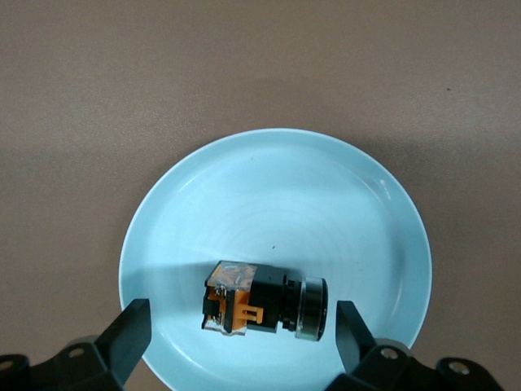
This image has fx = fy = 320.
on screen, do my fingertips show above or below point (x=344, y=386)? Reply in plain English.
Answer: In the photo, the fingertips are above point (x=344, y=386).
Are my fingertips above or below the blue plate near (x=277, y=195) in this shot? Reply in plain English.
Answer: The fingertips appear below the blue plate near (x=277, y=195) in the shot.
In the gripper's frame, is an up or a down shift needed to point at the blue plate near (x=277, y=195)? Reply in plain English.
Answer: You'd move up.
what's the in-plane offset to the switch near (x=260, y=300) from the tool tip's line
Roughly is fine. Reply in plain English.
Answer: Go 1 cm right and 1 cm up.
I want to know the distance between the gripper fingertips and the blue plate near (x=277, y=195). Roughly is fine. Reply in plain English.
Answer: Around 7 cm to the blue plate near (x=277, y=195).
